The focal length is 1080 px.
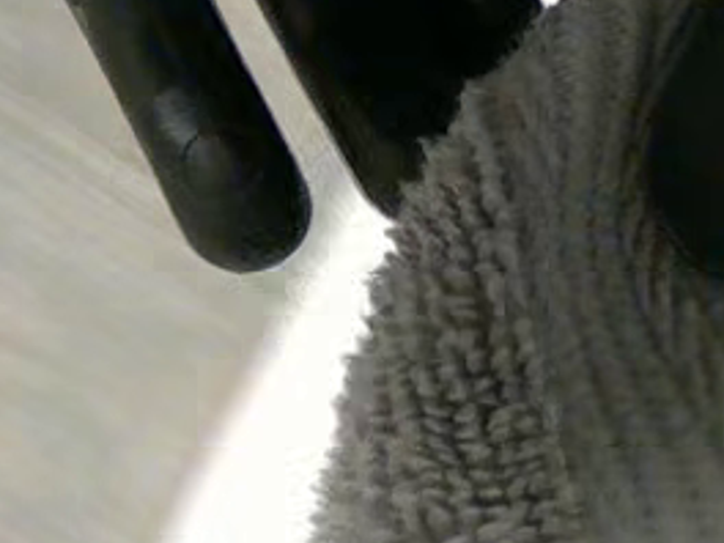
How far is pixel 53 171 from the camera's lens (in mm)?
628

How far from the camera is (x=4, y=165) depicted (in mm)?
616

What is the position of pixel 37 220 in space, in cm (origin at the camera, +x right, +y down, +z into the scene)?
(-17.3, -2.8, 62.0)

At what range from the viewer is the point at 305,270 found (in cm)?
68.3

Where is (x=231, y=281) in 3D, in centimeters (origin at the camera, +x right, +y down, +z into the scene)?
(-7.5, 0.5, 66.2)

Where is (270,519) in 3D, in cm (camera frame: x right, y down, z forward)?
(-4.1, 11.4, 51.5)

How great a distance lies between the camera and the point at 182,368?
25.25 inches

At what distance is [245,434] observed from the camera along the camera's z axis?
0.617m

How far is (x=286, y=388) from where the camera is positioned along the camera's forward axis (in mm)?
602

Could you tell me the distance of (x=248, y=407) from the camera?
64.1 centimetres

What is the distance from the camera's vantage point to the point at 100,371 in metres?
0.622

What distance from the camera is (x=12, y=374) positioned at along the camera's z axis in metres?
0.602
